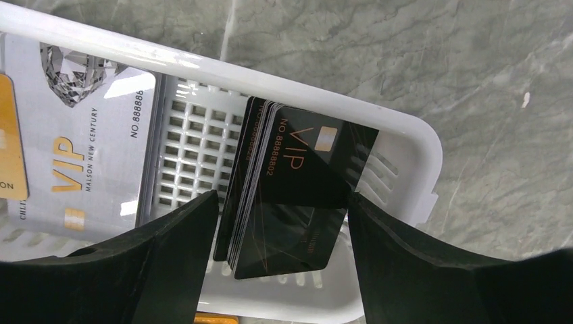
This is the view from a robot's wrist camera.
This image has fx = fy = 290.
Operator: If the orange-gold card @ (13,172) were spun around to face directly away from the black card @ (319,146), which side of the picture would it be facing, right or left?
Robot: Left
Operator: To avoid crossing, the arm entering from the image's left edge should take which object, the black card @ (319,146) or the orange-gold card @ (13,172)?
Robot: The orange-gold card
